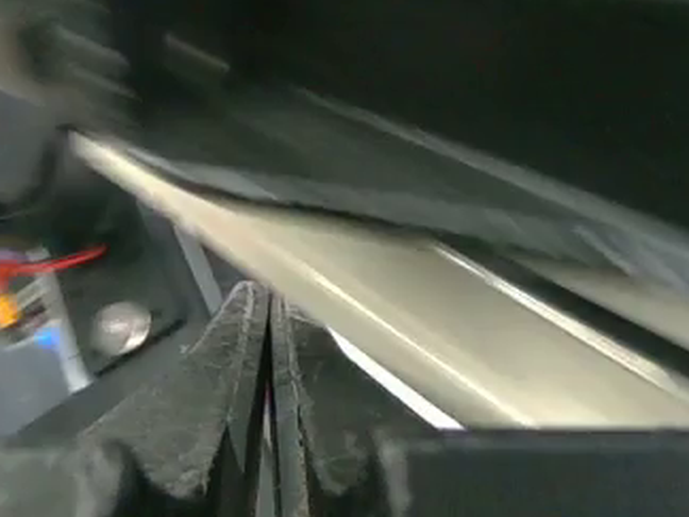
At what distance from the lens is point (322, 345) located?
11.2 centimetres

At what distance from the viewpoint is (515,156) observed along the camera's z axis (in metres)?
0.075

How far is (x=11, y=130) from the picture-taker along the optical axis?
37.6 centimetres

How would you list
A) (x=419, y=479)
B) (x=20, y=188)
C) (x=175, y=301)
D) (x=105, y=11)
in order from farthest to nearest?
(x=175, y=301), (x=20, y=188), (x=105, y=11), (x=419, y=479)

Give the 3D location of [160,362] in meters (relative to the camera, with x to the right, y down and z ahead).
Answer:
(-0.098, 0.055, 0.443)

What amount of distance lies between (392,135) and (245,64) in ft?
0.054

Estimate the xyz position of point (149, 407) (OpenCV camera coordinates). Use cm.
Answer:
(-2.1, 1.6, 8.8)

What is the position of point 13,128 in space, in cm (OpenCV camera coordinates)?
(-15.4, -6.0, 37.7)

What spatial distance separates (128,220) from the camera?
471 millimetres

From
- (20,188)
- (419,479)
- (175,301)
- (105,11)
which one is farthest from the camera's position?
(175,301)

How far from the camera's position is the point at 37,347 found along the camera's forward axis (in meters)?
0.475

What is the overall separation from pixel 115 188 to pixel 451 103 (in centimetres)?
40.8

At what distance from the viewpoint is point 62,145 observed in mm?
421

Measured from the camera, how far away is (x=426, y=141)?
7.9 centimetres

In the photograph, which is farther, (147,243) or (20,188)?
(147,243)

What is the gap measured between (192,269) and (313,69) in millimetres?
378

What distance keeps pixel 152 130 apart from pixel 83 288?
1.336 feet

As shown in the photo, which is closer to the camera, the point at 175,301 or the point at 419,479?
the point at 419,479

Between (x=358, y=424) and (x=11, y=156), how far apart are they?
33.6 centimetres

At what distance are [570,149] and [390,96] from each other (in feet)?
0.056

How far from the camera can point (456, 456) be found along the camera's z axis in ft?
0.114

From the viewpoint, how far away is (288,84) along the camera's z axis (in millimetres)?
83

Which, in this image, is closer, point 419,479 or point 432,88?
point 419,479
